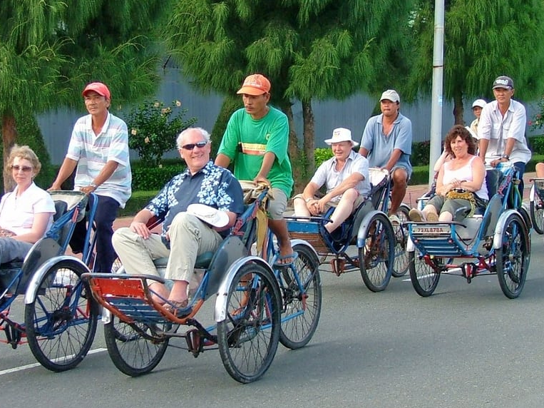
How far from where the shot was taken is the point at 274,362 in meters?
7.12

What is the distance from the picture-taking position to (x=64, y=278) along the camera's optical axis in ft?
22.6

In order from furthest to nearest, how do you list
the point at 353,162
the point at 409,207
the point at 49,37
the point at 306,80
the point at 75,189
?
the point at 306,80 > the point at 49,37 > the point at 409,207 > the point at 353,162 > the point at 75,189

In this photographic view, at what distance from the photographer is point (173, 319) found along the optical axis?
6080mm

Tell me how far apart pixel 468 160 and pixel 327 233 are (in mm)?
1620

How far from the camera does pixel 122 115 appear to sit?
2048 cm

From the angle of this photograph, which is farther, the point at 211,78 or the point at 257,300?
the point at 211,78

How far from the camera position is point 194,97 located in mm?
23059

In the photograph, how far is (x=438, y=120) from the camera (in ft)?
58.8

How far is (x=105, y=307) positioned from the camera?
20.3 ft

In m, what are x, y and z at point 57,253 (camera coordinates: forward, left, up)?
(7.08, 1.54, -0.36)

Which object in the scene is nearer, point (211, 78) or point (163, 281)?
point (163, 281)

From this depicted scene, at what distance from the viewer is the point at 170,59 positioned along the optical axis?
21.1 m

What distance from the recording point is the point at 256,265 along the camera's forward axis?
6.45 metres

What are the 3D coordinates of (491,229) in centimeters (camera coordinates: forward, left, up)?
(944, -211, -24)

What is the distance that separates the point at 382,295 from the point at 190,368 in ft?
11.0

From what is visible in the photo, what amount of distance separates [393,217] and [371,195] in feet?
4.58

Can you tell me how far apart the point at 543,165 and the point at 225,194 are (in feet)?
27.3

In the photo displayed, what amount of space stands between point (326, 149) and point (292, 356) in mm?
16172

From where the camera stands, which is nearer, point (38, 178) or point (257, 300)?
point (257, 300)

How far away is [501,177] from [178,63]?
10.4 m

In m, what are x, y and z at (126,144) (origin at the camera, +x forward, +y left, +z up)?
(8.29, 1.22, 0.50)

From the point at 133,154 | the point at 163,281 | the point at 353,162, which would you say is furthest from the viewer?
the point at 133,154
